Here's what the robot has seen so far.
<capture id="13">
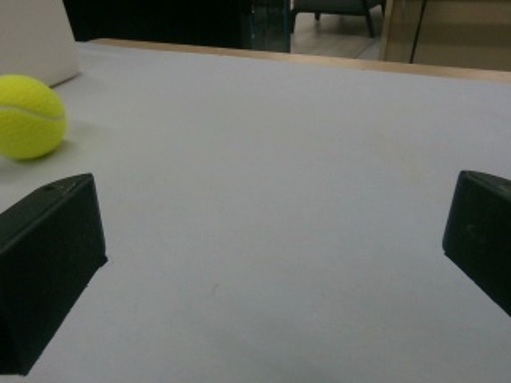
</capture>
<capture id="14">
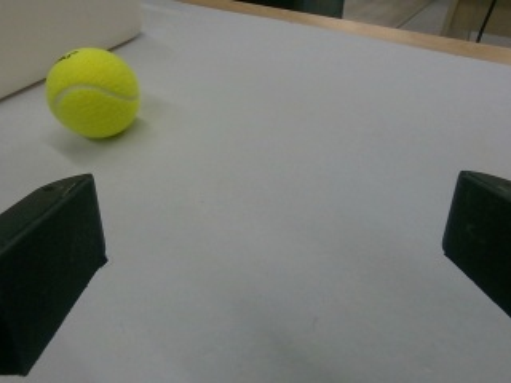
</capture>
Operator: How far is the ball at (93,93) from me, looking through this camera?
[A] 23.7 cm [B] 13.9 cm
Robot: [A]
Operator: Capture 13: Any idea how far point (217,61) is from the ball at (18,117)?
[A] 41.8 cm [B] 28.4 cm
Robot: [B]
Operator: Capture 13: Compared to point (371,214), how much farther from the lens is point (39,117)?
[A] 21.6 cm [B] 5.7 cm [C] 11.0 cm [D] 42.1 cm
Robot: [B]
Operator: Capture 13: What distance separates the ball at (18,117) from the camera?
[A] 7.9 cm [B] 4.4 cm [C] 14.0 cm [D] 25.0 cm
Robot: [D]
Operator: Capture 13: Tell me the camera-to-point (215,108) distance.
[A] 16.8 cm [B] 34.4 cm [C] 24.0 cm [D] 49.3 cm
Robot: [B]
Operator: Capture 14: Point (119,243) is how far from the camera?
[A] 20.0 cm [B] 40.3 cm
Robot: [A]
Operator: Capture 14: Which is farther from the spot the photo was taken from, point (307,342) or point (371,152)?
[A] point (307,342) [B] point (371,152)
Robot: [B]
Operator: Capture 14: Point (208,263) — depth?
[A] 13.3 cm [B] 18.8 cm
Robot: [B]
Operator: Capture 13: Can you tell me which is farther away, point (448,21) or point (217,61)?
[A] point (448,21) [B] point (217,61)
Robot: [A]
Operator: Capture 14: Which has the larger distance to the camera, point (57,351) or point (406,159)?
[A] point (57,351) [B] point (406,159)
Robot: [B]
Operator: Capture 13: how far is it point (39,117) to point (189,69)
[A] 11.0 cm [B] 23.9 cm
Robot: [B]
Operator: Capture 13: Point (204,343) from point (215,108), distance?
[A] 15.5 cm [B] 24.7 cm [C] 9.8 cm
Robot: [B]
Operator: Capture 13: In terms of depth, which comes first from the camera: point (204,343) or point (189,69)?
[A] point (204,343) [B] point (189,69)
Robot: [A]
